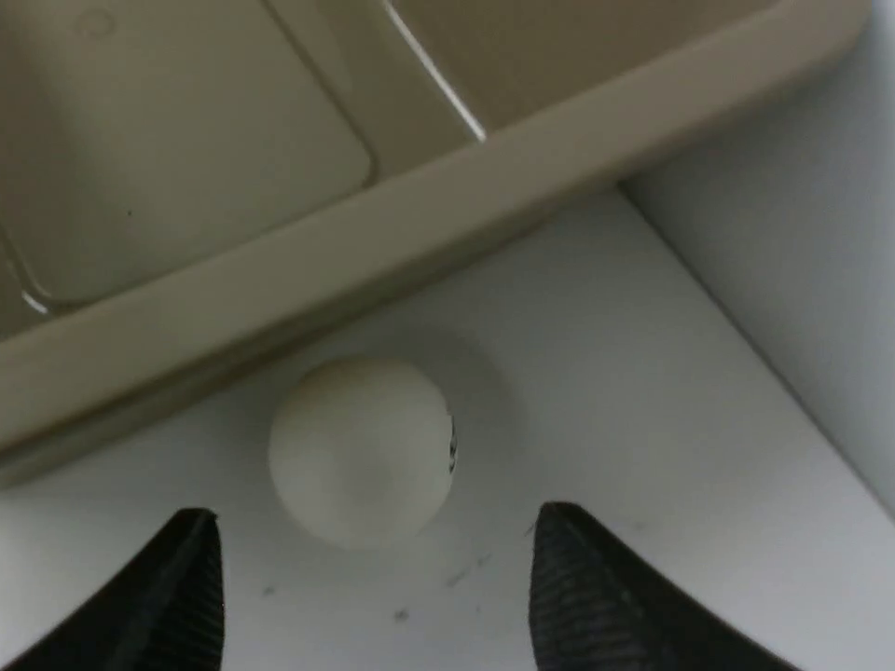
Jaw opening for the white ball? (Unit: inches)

1.5

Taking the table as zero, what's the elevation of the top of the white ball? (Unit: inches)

1.4

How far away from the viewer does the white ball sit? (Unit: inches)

6.7

